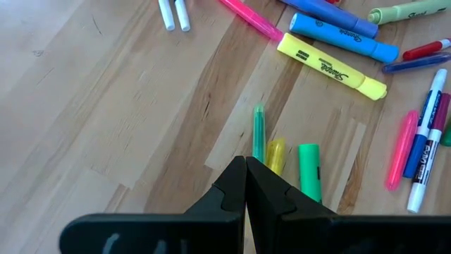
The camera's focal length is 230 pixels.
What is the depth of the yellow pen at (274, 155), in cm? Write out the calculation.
Actual span ~ 1.7 cm
Endpoints: (267, 155), (285, 157)
Apparent span = sqrt((285 - 267)**2 + (157 - 155)**2) = 18 px
Distance from the camera = focal length * actual span / apparent span = 230 * 1.7 / 18 = 21.7 cm
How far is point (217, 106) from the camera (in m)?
0.219
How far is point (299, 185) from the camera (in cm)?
21.5
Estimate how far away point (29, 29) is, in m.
0.207
